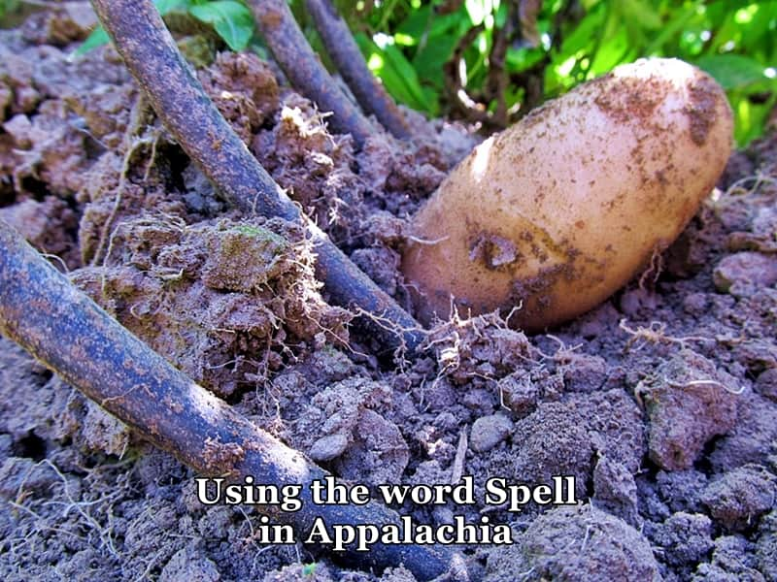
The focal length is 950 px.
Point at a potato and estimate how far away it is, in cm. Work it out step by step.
Pixel: (571, 198)
Edges: (414, 300), (723, 96)
Apparent size = sqrt((723 - 414)^2 + (300 - 96)^2) = 370 px
Actual size ≈ 9.6 cm
Distance from the camera = focal length * actual size / apparent size = 950 * 9.6 / 370 = 24.6 cm
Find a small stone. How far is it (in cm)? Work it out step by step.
Pixel: (687, 408)
Edges: (665, 468), (705, 358)
Apparent size = sqrt((705 - 665)^2 + (468 - 358)^2) = 117 px
Actual size ≈ 2.7 cm
Distance from the camera = focal length * actual size / apparent size = 950 * 2.7 / 117 = 21.9 cm
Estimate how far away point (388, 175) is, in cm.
27.1
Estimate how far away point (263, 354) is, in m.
0.221
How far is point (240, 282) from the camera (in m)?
0.218
